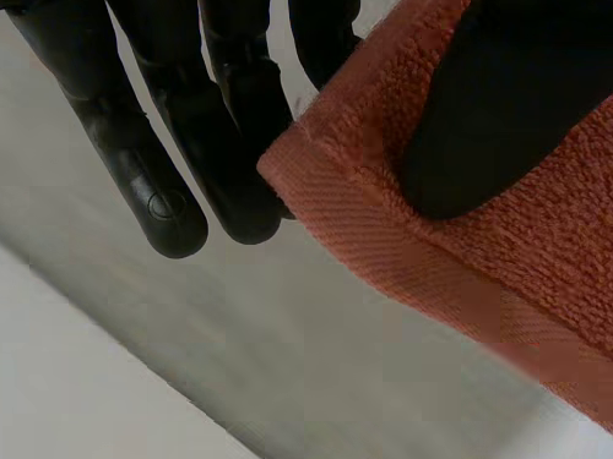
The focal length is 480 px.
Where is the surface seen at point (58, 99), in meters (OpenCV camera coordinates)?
(-0.294, -0.154, 0.572)

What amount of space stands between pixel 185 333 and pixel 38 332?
0.15m

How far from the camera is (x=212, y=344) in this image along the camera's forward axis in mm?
553

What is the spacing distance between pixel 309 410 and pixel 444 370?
0.16 metres

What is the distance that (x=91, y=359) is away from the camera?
1.665 feet

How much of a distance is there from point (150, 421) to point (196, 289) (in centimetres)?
15.0

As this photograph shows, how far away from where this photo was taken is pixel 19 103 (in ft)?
1.90

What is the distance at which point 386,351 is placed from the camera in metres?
0.53

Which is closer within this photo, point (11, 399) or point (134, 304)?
point (11, 399)

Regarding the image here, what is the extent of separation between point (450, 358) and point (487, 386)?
50mm

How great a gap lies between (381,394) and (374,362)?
3.7 centimetres

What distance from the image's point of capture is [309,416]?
1.770ft

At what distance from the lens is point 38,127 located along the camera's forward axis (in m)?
0.57

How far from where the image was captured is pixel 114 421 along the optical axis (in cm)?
46.1

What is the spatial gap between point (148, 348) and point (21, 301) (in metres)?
0.15

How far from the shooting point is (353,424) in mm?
534

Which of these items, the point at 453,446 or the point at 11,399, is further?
the point at 453,446

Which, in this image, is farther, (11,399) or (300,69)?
(300,69)

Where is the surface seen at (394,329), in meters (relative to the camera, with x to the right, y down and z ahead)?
(0.097, 0.111, 0.527)

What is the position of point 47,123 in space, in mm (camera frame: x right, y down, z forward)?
(-309, -127, 574)

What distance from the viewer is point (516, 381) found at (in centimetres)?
51.3
